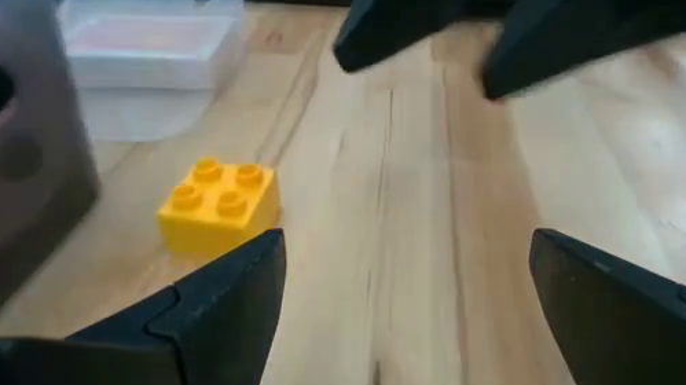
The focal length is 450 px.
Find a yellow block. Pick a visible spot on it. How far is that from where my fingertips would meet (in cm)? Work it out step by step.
Where the fingertips would meet: at (416, 251), depth ≈ 11.0 cm
Yellow block: at (222, 208), depth ≈ 14.6 cm
Ahead = object depth - fingertip depth = 14.6 - 11.0 = 3.6 cm
Right of the fingertips ≈ -6.1 cm
Down from the fingertips ≈ -0.8 cm
Distance = sqrt(ahead^2 + right^2 + down^2) = sqrt(3.6^2 + (-6.1)^2 + (-0.8)^2) = 7.1 cm
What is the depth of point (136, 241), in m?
0.16
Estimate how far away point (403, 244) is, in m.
0.17
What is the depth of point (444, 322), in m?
0.14
